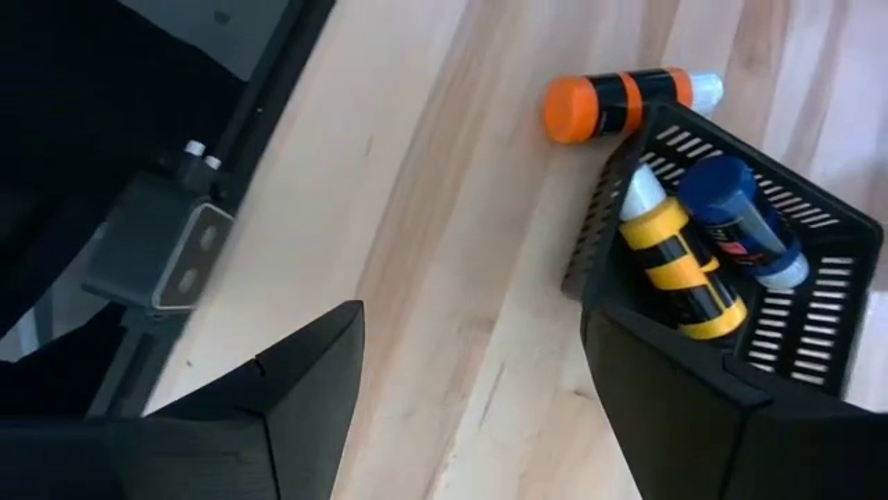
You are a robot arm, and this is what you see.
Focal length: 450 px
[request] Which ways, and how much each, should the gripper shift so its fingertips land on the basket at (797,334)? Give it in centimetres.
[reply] To get to the basket: 19.2 cm right, 7.9 cm down and 12.6 cm forward.
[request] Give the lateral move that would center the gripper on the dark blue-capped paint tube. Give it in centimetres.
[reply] Approximately 13.0 cm right.
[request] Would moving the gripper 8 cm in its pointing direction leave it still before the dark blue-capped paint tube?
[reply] yes
